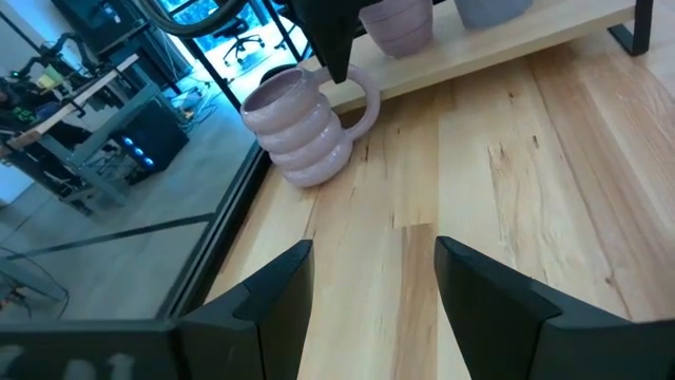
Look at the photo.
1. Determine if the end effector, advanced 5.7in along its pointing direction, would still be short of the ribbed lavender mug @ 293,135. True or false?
true
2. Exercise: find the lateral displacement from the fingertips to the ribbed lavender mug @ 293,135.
Roughly 5.7cm to the left for the ribbed lavender mug @ 293,135.
